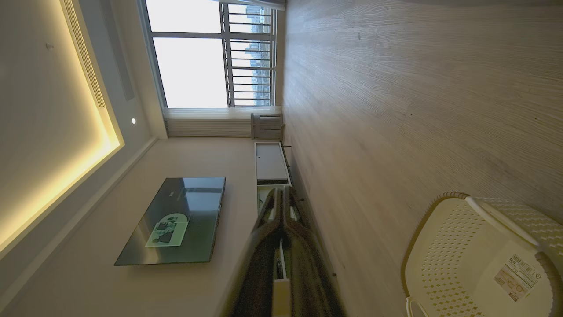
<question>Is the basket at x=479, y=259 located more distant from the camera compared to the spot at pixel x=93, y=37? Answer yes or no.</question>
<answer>No.</answer>
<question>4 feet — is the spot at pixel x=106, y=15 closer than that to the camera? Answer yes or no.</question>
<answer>No.</answer>
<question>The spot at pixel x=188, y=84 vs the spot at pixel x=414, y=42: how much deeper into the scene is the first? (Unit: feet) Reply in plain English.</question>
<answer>11 feet, approximately.</answer>
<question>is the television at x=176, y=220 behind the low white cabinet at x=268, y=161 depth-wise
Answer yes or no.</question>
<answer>No.</answer>
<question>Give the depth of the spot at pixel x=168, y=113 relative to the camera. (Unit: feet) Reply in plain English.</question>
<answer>Approximately 13 feet.</answer>
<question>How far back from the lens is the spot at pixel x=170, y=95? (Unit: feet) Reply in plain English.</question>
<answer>Looks like 14 feet.</answer>
